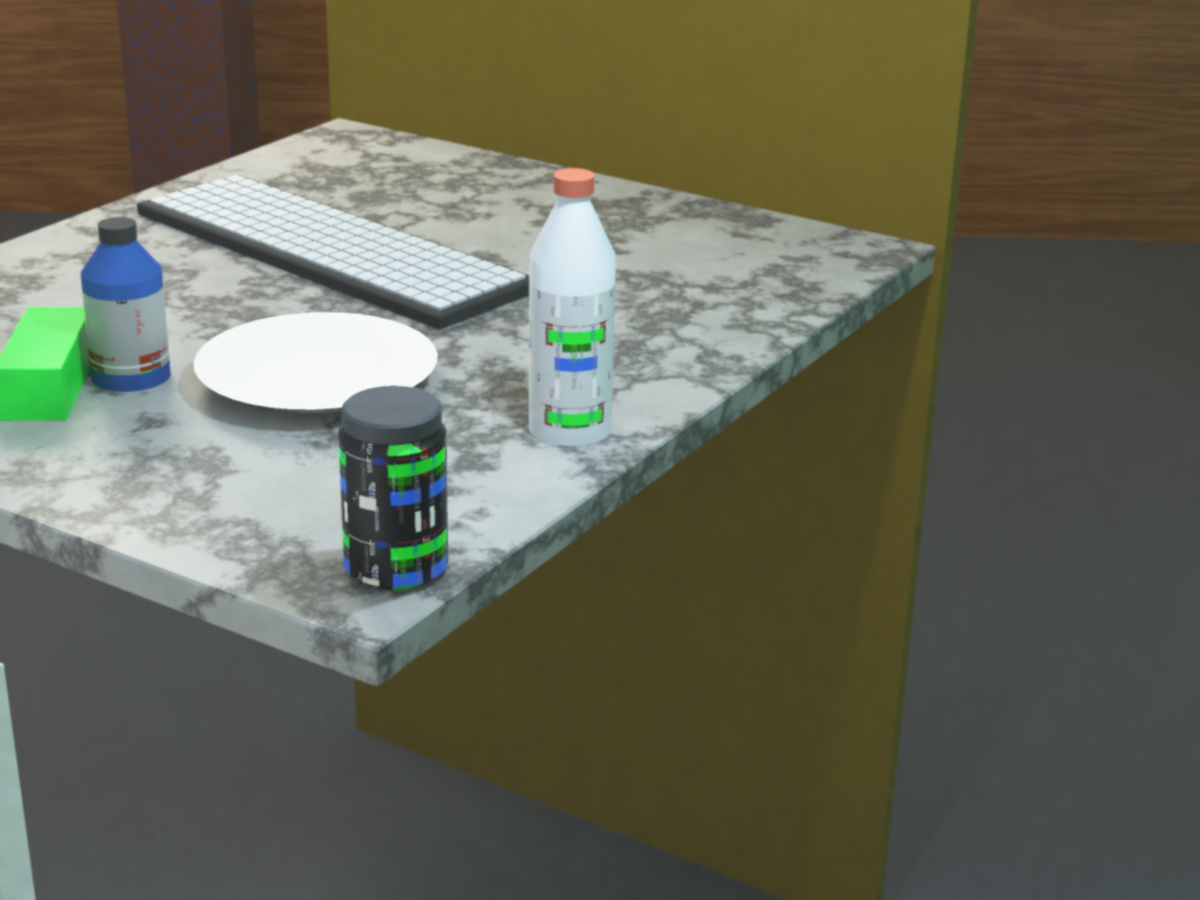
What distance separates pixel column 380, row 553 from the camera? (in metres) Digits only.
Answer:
1.29
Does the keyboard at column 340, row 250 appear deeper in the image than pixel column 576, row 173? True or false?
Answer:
True.
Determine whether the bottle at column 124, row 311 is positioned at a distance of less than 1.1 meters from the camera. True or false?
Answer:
False.
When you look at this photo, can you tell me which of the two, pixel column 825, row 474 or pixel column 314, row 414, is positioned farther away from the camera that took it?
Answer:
pixel column 825, row 474
